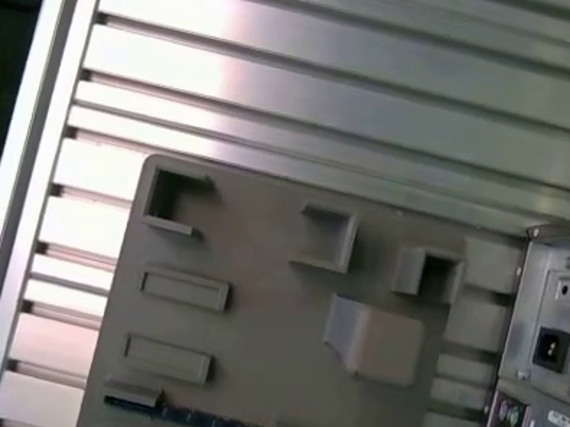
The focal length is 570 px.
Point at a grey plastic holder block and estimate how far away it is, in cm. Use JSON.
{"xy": [375, 342], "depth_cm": 23.3}
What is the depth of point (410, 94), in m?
0.384
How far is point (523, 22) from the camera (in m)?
0.385
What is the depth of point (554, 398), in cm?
31.9
